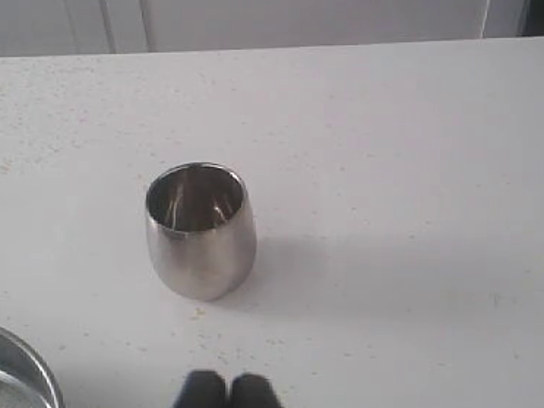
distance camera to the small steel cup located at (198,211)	20 in
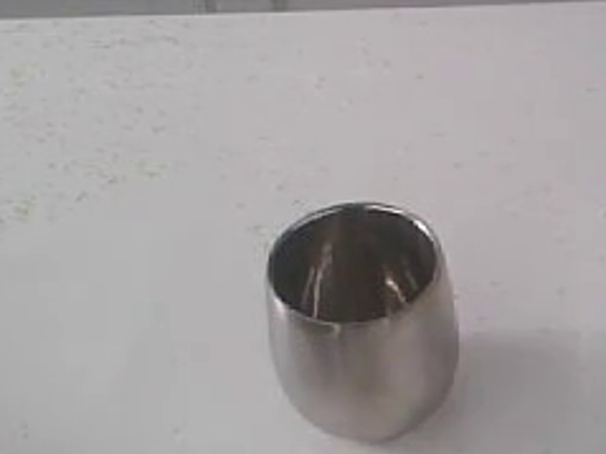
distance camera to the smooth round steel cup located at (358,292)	20 in
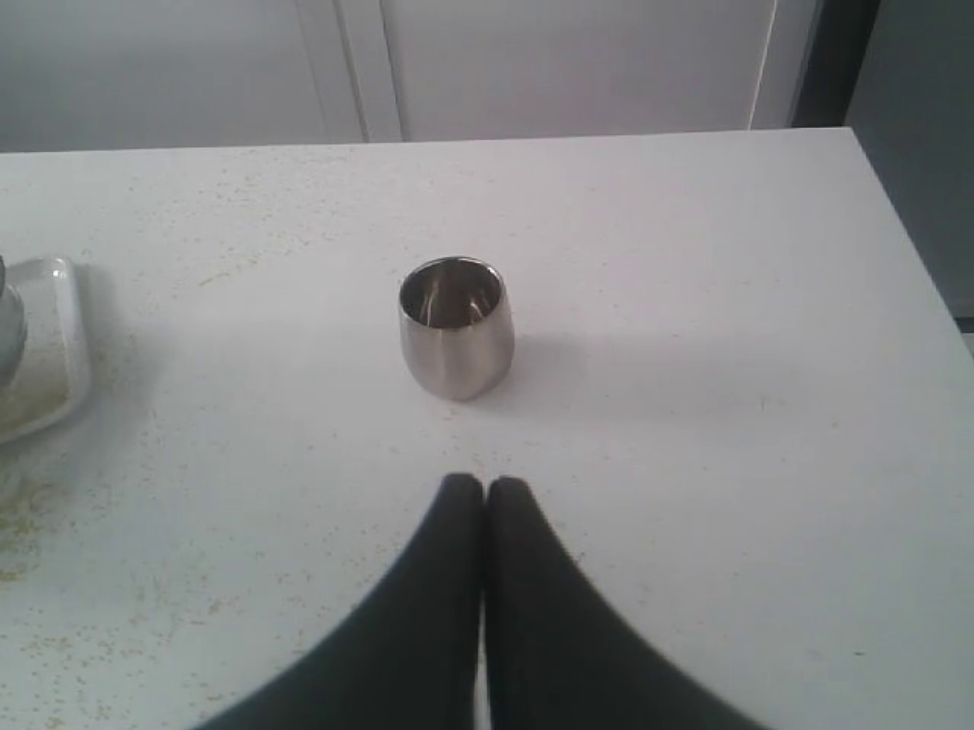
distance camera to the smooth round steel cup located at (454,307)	20 in
